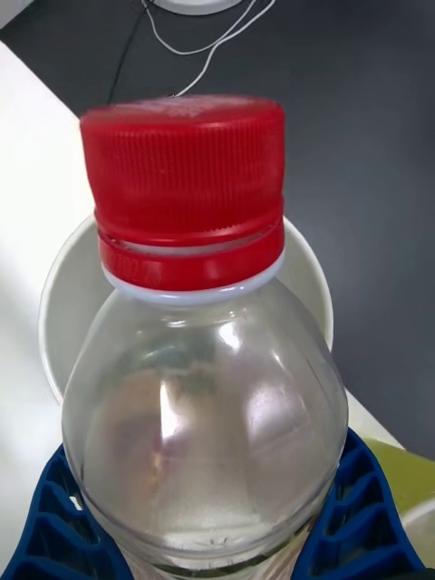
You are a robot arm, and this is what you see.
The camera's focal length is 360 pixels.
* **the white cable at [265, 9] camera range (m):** 1.396
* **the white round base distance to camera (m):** 1.372
